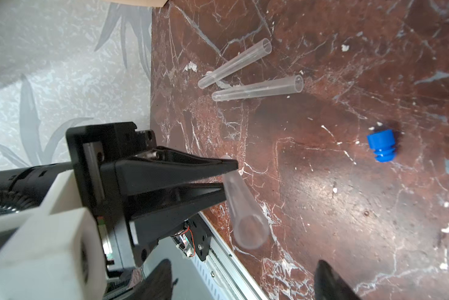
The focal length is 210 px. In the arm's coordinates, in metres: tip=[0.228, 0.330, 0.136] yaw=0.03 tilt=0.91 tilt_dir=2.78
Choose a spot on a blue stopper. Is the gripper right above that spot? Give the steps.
Blue stopper: pixel (380, 140)
Going straight down, the gripper lands at: (357, 199)
Offset right in the picture ~ 0.018 m
Offset up in the picture ~ 0.050 m
Picture right, in the arm's axes = (cos(yaw), sin(yaw)) = (cos(0.03), sin(0.03)) = (1.000, 0.030)
Picture up, in the arm's axes = (-sin(yaw), cos(yaw)) = (-0.030, 1.000)
Move = offset right * picture right + offset up * picture up = 0.018 * (1.000, 0.030) + 0.050 * (-0.030, 1.000) = (0.016, 0.051) m
Goal = tip + move = (0.228, 0.330) + (0.016, 0.051) = (0.244, 0.381) m
Distance to move = sqrt(0.016**2 + 0.051**2) = 0.053 m
Lined up (within 0.02 m)? 0.053 >= 0.02, so no
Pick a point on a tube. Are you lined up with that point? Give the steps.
Tube: pixel (261, 49)
Going straight down, the gripper lands at: (357, 199)
Offset right in the picture ~ -0.106 m
Offset up in the picture ~ 0.134 m
Picture right, in the arm's axes = (cos(yaw), sin(yaw)) = (cos(0.03), sin(0.03)) = (1.000, 0.030)
Picture up, in the arm's axes = (-sin(yaw), cos(yaw)) = (-0.030, 1.000)
Move = offset right * picture right + offset up * picture up = -0.106 * (1.000, 0.030) + 0.134 * (-0.030, 1.000) = (-0.110, 0.131) m
Goal = tip + move = (0.228, 0.330) + (-0.110, 0.131) = (0.118, 0.461) m
Distance to move = sqrt((-0.110)**2 + 0.131**2) = 0.171 m
Lined up (within 0.02 m)? 0.171 >= 0.02, so no
